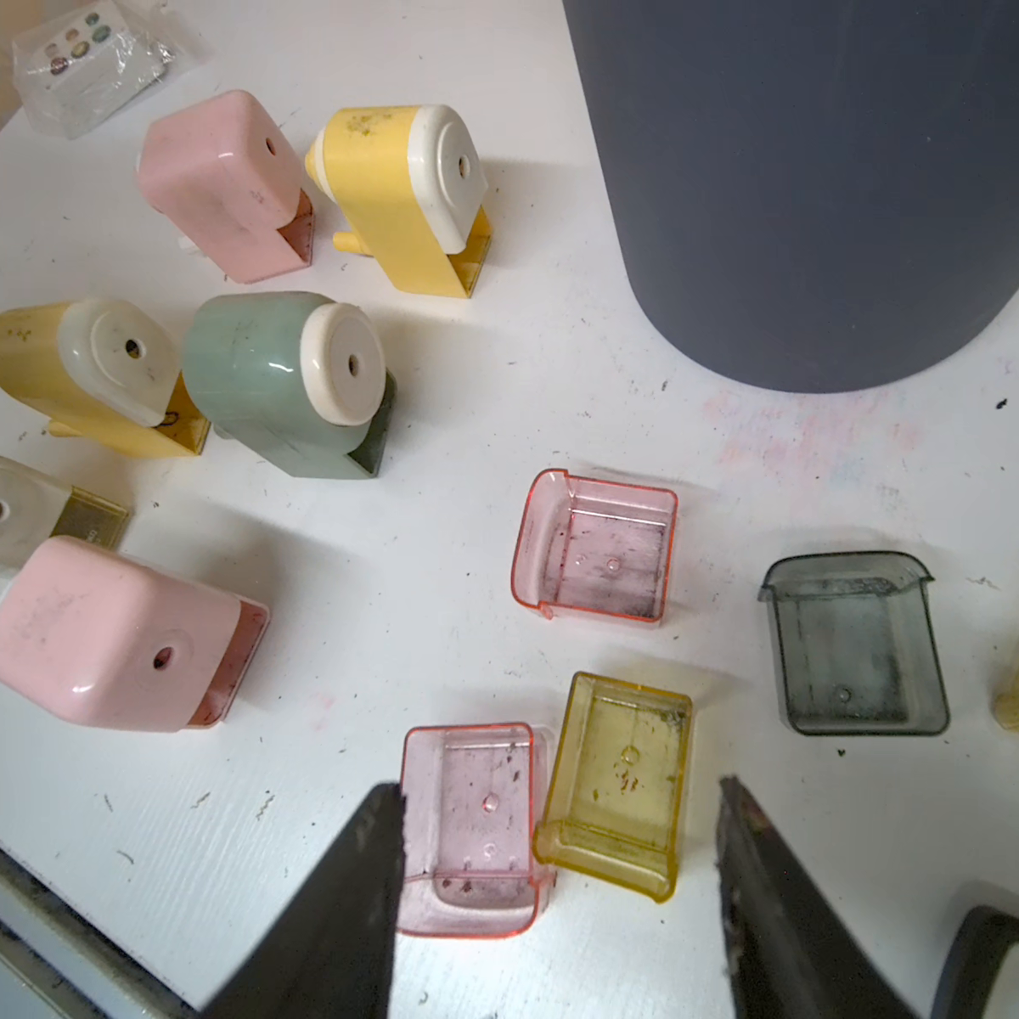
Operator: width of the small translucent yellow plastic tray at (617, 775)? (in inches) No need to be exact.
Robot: 2 in
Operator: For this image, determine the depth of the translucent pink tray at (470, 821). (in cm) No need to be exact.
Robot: 23 cm
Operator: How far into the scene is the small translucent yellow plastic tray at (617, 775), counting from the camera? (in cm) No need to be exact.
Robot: 22 cm
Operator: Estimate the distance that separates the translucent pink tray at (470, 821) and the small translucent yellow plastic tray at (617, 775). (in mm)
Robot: 63 mm
